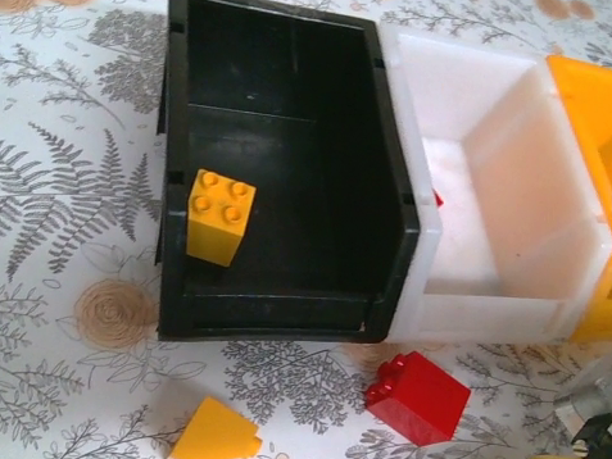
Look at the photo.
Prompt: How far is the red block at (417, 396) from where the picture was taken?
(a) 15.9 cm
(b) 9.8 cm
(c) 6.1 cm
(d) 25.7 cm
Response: d

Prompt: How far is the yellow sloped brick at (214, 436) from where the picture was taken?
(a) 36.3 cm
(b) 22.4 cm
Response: b

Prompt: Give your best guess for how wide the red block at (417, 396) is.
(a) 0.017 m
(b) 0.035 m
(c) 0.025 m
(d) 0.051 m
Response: d

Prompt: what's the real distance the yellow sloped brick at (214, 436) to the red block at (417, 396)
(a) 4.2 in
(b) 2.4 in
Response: a

